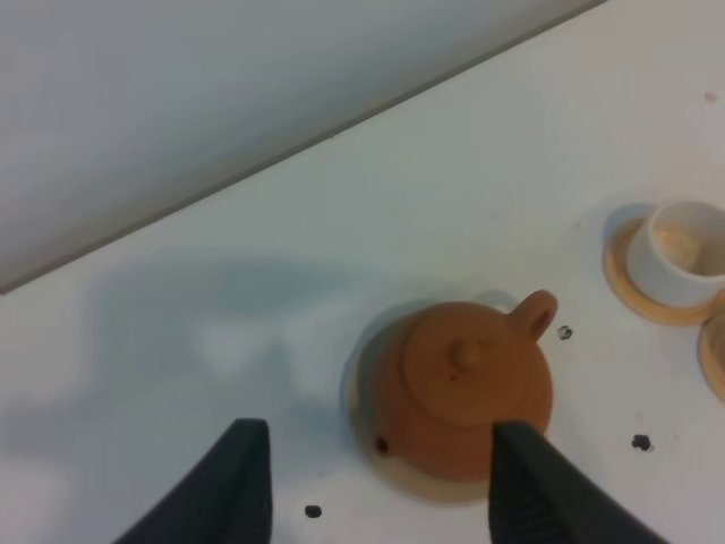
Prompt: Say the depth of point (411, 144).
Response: 460 millimeters.

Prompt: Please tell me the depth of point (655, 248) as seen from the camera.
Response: 377 millimeters.

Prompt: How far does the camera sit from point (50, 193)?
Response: 429 millimeters.

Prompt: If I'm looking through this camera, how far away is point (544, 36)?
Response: 504 millimeters.

